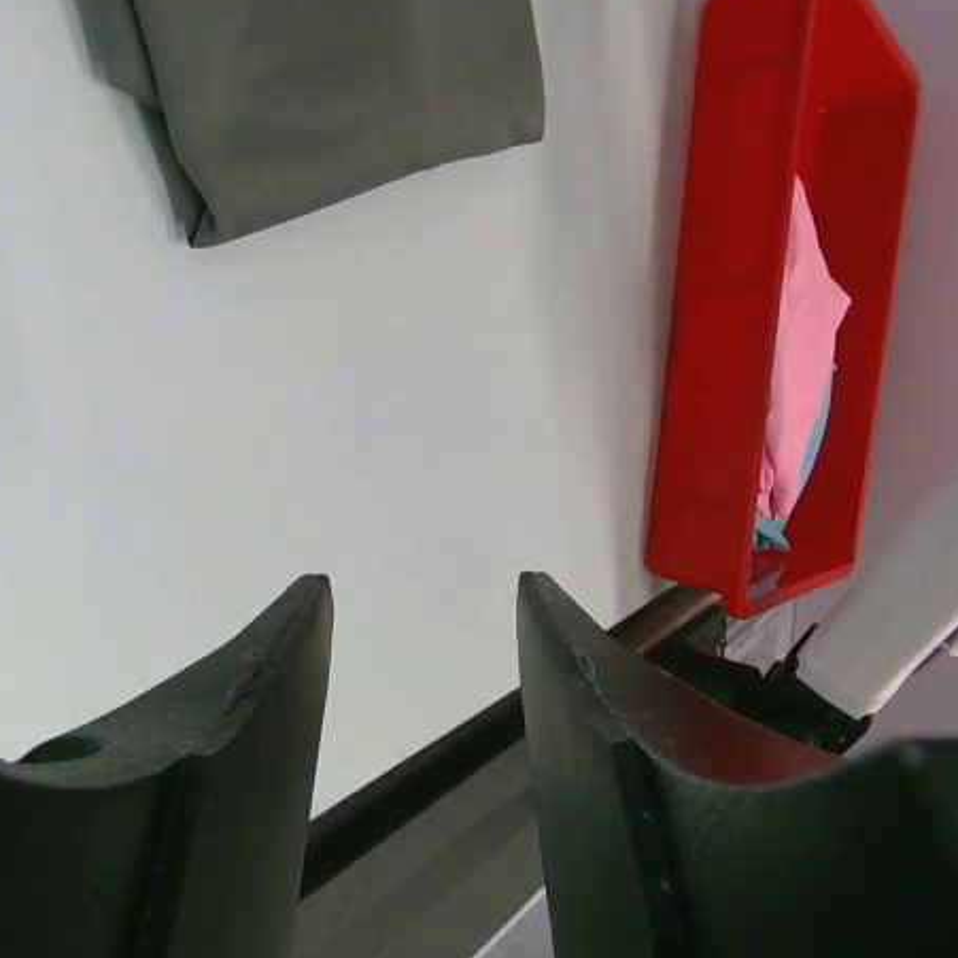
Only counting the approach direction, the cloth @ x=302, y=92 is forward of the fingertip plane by 22.0 cm.
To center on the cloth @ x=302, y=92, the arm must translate left.
